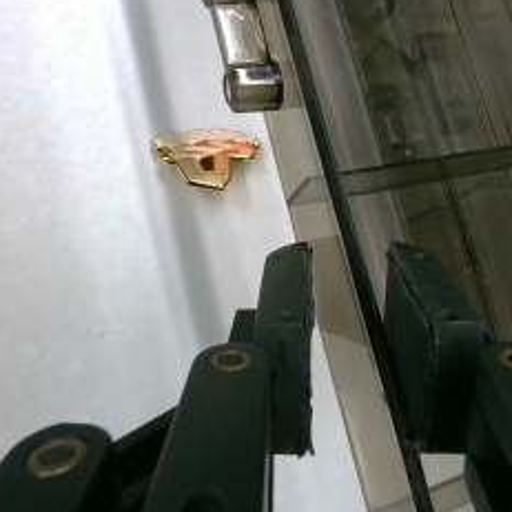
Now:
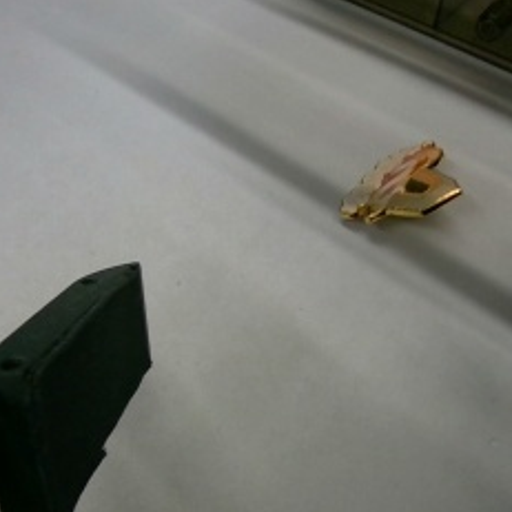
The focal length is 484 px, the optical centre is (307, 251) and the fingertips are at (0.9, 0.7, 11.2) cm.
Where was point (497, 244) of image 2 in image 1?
[232, 238]
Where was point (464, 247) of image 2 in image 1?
[211, 224]
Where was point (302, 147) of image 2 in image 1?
[179, 76]
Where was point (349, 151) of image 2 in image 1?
[207, 105]
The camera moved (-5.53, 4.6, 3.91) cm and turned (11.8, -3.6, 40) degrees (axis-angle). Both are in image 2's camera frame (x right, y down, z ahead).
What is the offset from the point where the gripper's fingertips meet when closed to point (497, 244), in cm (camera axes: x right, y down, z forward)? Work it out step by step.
Same point in image 1: (232, 238)
Lens distortion: small
Without the rotation = (232, 238) rotated by (-11.8, 3.6, -40) degrees = (302, 373)
Shift in x = 302 - 497 = -195 px
Pixels from centre = 302 - 307 = -5 px
Depth = (focal length * move right - pixels from centre * move ahead) / shift = (484 * (-5.53) - (-5) * 3.91) / (-195) = (-2676.52 - (-19.55)) / (-195) = -2656.97 / (-195) = 13.6 cm
Right of the camera = (x - centre x) * depth / focal length = (497 - 307) * 13.6 / 484 = 5.3 cm
Down from the camera = (y - centre y) * depth / focal length = (244 - 251) * 13.6 / 484 = -0.2 cm
From the fingertips = (right, down, depth) - fingertips = (5.3, -0.2, 13.6) - (0.9, 0.7, 11.2) = (4.4, -0.9, 2.4) cm
Would closing now pinch that exact spot? no
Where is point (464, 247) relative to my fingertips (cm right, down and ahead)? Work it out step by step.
Same point in image 1: (211, 224)
Lens distortion: small
Without the rotation = (211, 224) rotated by (-11.8, 3.6, -40) degrees = (277, 375)
Shift in x = 277 - 464 = -187 px
Pixels from centre = 277 - 307 = -30 px
Depth = (focal length * move right - pixels from centre * move ahead) / shift = (484 * (-5.53) - (-30) * 3.91) / (-187) = (-2676.52 - (-117.3)) / (-187) = -2559.22 / (-187) = 13.7 cm
Right of the camera = (x - centre x) * depth / focal length = (464 - 307) * 13.7 / 484 = 4.4 cm
Down from the camera = (y - centre y) * depth / focal length = (247 - 251) * 13.7 / 484 = -0.1 cm
From the fingertips = (right, down, depth) - fingertips = (4.4, -0.1, 13.7) - (0.9, 0.7, 11.2) = (3.5, -0.8, 2.5) cm
Would closing now pinch that exact spot? no
